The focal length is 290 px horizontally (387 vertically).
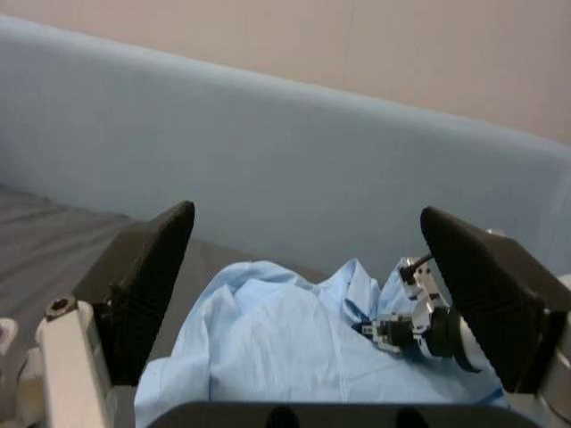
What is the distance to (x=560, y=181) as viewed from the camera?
0.469 metres

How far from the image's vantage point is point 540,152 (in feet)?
1.526
